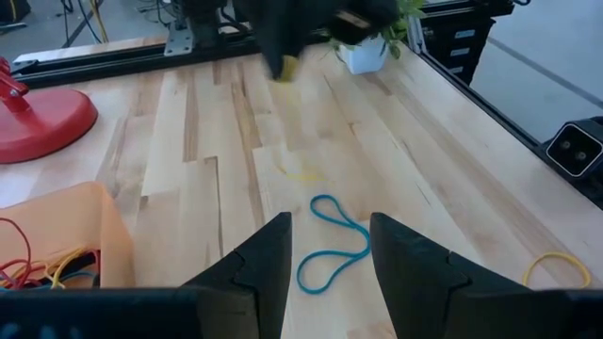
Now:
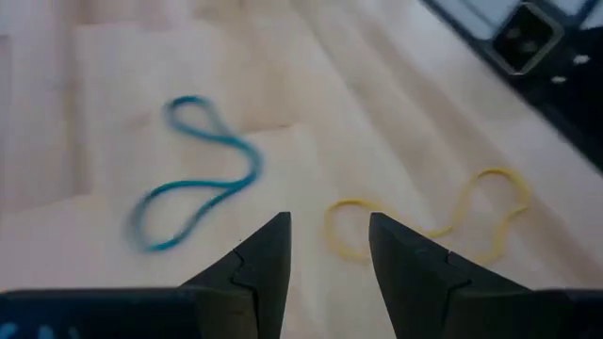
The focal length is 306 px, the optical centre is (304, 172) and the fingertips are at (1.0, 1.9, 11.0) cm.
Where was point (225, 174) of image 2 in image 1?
[350, 247]
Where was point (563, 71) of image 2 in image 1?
out of view
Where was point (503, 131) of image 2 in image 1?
[565, 223]
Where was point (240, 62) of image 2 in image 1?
[354, 169]
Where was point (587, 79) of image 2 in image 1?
out of view
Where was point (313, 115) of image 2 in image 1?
[407, 207]
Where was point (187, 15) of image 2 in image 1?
[316, 136]
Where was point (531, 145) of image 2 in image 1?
[593, 234]
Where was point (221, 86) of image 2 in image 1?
[343, 187]
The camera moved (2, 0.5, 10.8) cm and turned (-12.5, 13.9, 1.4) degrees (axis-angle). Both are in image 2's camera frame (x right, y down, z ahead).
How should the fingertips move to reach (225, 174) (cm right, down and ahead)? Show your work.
In image 1: (350, 247)
Lens distortion: small
Without the rotation = (350, 247) rotated by (12.5, -13.9, -1.4) degrees = (276, 178)
Disparity in x = 276 − 225 = 51 px
Pixels from centre = 276 − 304 = -28 px
Depth = (focal length × move right − pixels from centre × move ahead) ÷ disparity = (306 × 2 − (-28) × 10.8) ÷ 51 = (612 − (-302.4)) ÷ 51 = 914.4 ÷ 51 = 17.9 cm
Right of the camera = (x − centre x) × depth ÷ focal length = (225 − 304) × 17.9 ÷ 306 = -4.6 cm
Down from the camera = (y − centre y) × depth ÷ focal length = (174 − 172) × 17.9 ÷ 306 = 0.1 cm
From the fingertips = (right, down, depth) − fingertips = (-4.6, 0.1, 17.9) − (1.0, 1.9, 11.0) = (-5.6, -1.8, 6.9) cm
Between the fingers? no
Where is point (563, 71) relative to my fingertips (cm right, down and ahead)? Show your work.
In image 1: out of view, so can't triangulate
Estimated depth ≈ 23.4 cm
Right of the camera ≈ 20.1 cm
Down from the camera ≈ -7.8 cm
From the fingertips = (right, down, depth) − fingertips = (20.1, -7.8, 23.4) − (1.0, 1.9, 11.0) = (19.1, -9.7, 12.4) cm
Between the fingers? no
